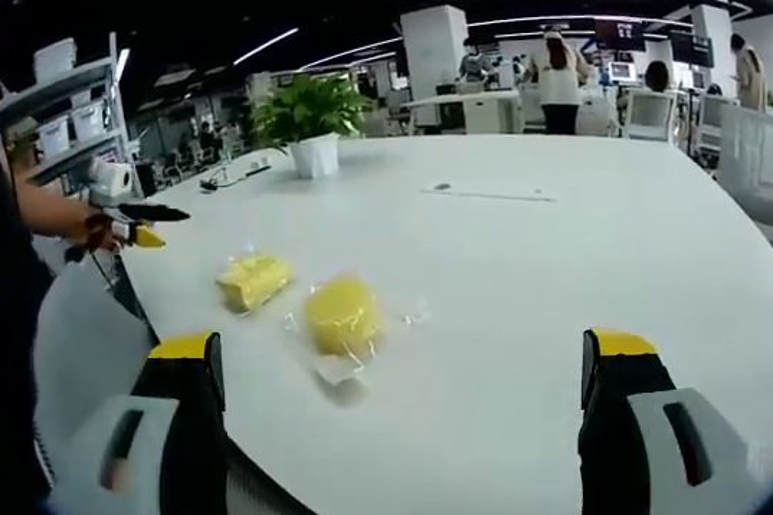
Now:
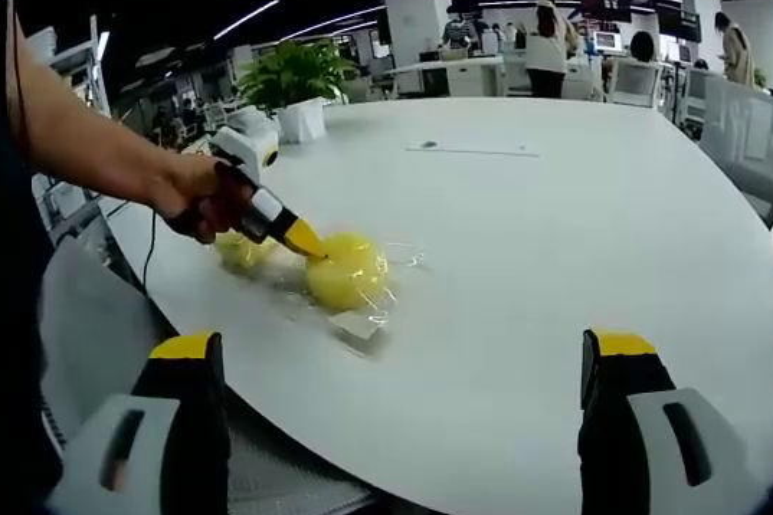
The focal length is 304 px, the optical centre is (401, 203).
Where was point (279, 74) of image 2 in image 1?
[293, 108]
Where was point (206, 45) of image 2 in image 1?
[226, 69]
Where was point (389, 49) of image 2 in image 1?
[407, 81]
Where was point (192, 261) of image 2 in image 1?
[194, 295]
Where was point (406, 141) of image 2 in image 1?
[418, 183]
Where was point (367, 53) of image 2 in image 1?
[385, 85]
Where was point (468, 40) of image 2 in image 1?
[485, 74]
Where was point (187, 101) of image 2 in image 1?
[205, 124]
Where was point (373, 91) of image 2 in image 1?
[390, 123]
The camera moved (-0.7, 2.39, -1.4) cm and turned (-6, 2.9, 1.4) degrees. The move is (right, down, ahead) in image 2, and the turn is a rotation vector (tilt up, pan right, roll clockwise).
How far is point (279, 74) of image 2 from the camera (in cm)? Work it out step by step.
Same point in image 1: (293, 108)
Lens distortion: too large to triangulate
Depth ≈ 76.8 cm
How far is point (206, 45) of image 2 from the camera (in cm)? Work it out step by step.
Same point in image 1: (226, 69)
Lens distortion: too large to triangulate
Depth ≈ 472.2 cm
